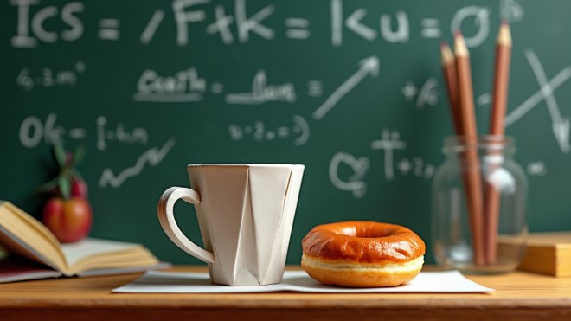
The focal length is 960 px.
[INFO] additional distance the glass jar at (x=478, y=205) beyond the faceted white paper mug at (x=237, y=219): 12.6 centimetres
[INFO] the wooden pencil at (x=497, y=135) distance from the white paper napkin at (x=294, y=284): 24.5 centimetres
[INFO] lens-to-wooden pencil at (x=497, y=135) distance: 82.6 centimetres
[INFO] which nearer the spot at pixel (x=284, y=208) vs the spot at pixel (x=388, y=180): the spot at pixel (x=284, y=208)
[INFO] farther item, the glazed donut vs the spot at pixel (x=330, y=88): the spot at pixel (x=330, y=88)
